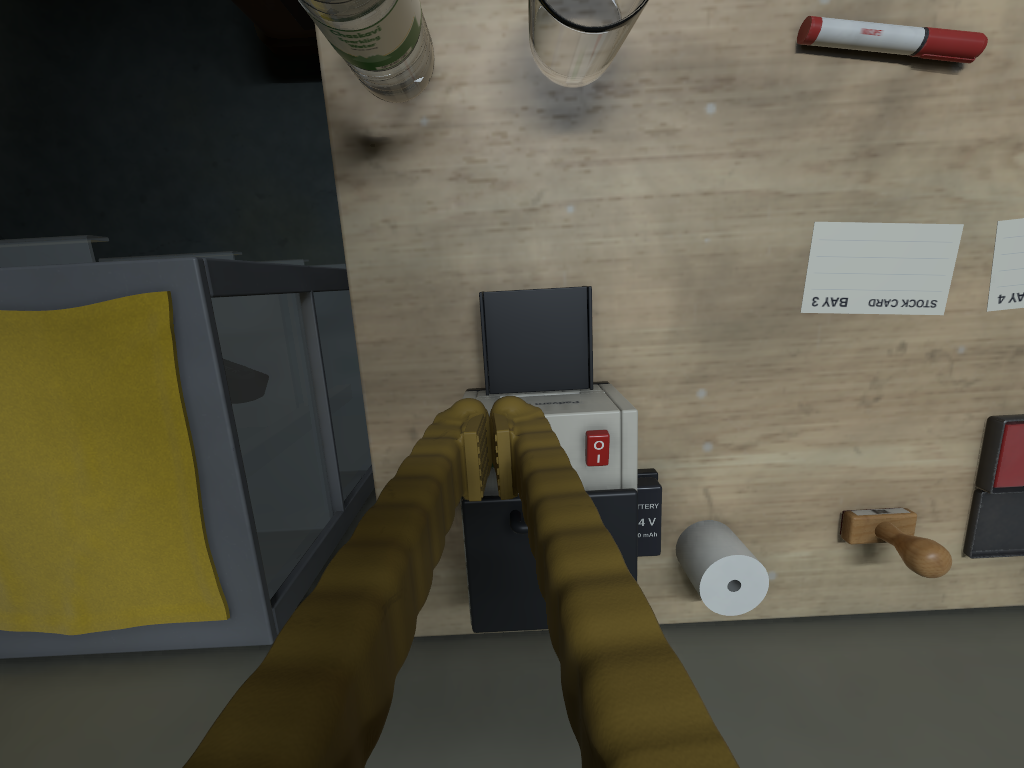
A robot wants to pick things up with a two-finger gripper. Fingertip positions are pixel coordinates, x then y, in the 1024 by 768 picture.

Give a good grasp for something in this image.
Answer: [[877, 71], [890, 15]]

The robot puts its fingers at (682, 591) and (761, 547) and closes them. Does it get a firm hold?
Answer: Yes

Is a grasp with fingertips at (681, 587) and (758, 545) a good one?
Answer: Yes

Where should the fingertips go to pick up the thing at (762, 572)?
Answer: [[681, 588], [755, 539]]

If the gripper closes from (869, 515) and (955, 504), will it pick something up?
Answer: No

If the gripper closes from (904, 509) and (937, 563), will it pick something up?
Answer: Yes

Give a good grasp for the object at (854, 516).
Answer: [[871, 552], [947, 538]]

